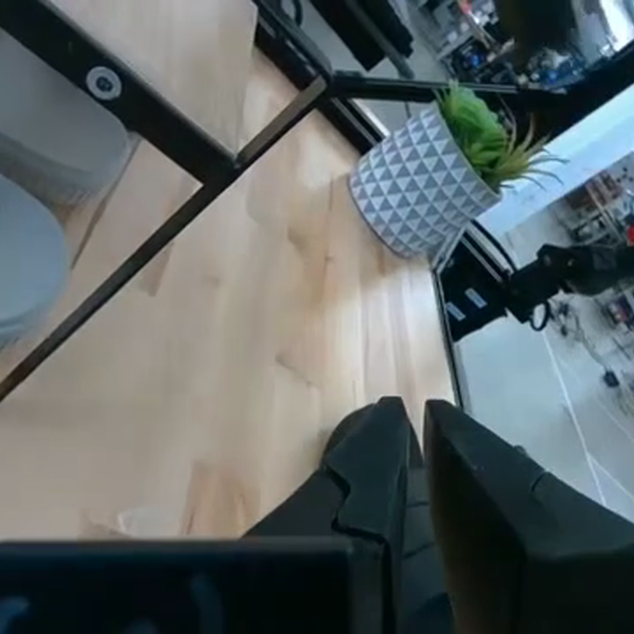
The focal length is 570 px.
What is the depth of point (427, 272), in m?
0.644
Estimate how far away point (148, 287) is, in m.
0.289
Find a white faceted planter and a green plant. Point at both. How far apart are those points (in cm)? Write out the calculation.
White faceted planter: at (420, 192), depth ≈ 55.8 cm
Green plant: at (506, 159), depth ≈ 56.6 cm
Difference in the image plane ≈ 9.4 cm
Depth difference = 56.6 - 55.8 = 0.8 cm
Total distance = √(difference in the image plane² + depth difference²) = √(9.4² + 0.8²) = 9.4 cm
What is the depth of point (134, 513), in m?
0.222
